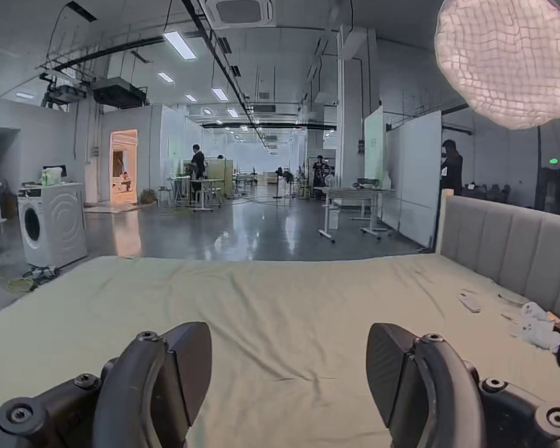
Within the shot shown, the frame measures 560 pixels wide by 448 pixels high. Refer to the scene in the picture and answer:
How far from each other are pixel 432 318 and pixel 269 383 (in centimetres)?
55.3

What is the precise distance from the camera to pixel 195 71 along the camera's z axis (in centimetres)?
653.8

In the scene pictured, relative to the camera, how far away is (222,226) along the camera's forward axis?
4.29 metres

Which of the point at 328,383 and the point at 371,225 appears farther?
the point at 371,225

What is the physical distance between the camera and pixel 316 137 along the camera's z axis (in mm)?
7548

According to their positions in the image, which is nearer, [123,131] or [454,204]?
[454,204]

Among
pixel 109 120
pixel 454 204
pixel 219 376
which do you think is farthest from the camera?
pixel 109 120

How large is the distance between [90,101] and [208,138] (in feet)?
13.38

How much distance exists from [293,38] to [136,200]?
6.71 m

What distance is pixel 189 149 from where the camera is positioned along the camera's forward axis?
736.9 cm

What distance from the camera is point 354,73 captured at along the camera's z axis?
5665 mm

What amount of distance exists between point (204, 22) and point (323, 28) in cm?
355.8

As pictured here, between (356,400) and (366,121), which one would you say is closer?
(356,400)

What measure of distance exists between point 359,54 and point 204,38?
13.680 feet

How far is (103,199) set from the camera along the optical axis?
21.374ft

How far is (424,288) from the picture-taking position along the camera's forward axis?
34.54 inches

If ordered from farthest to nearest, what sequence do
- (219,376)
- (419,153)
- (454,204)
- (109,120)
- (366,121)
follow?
(109,120), (366,121), (419,153), (454,204), (219,376)

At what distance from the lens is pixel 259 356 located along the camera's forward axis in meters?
0.55

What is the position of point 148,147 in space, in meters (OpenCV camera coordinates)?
(-3.879, -2.205, 6.462)

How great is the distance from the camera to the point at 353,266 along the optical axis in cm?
115.5

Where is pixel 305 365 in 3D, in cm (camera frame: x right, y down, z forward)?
(5.7, 33.1, 52.3)

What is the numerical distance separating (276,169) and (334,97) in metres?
2.91

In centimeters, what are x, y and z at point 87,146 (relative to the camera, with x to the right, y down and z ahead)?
(-581.2, -225.1, 582.4)
